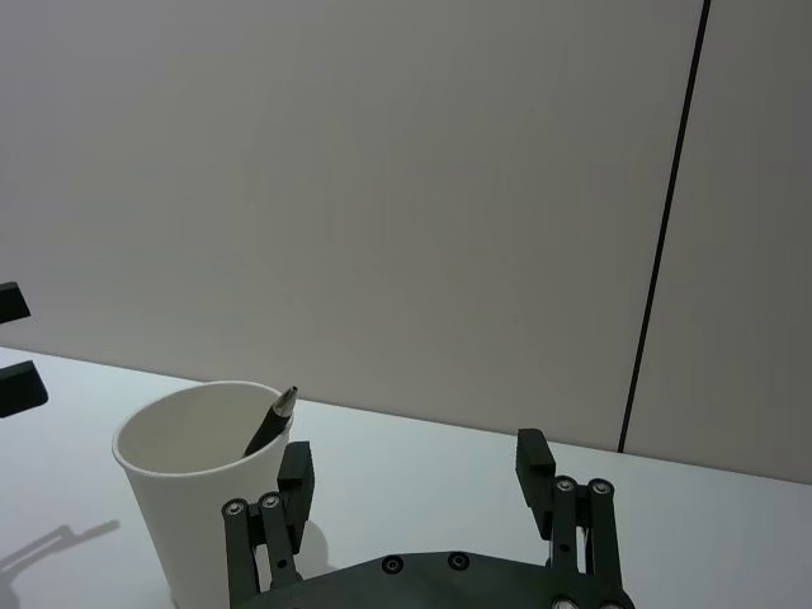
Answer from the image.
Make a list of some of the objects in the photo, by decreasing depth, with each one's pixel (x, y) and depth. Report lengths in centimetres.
white paper cup: [180, 457], 29.2 cm
black pen: [279, 412], 24.5 cm

